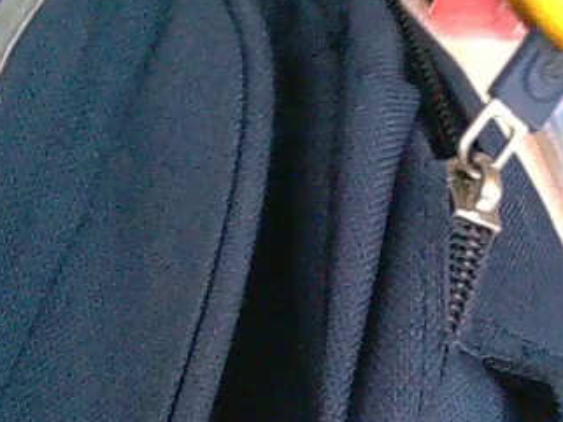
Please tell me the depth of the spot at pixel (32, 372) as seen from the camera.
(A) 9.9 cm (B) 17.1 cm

A

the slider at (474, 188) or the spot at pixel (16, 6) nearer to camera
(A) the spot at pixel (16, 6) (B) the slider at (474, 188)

B

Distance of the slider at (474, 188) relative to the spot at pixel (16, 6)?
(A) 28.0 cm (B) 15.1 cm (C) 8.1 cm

C

